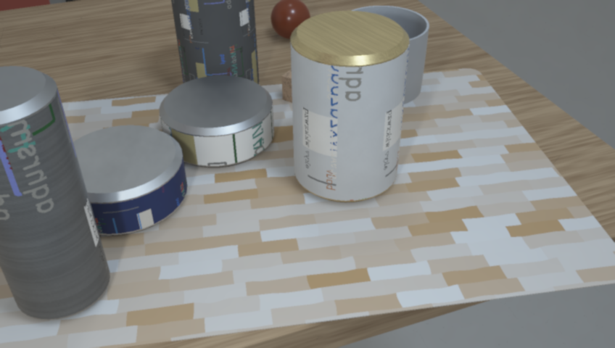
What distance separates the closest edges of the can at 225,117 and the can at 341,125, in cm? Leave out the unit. 3
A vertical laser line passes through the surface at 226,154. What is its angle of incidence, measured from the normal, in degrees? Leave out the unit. 90
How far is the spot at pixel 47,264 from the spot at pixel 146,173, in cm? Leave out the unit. 10
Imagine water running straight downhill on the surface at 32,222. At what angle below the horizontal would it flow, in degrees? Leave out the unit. 90
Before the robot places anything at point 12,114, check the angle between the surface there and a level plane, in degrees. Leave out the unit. 45
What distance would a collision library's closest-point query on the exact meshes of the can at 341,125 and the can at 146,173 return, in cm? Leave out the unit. 8
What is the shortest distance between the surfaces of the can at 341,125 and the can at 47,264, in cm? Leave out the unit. 14
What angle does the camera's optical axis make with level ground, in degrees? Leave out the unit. 37
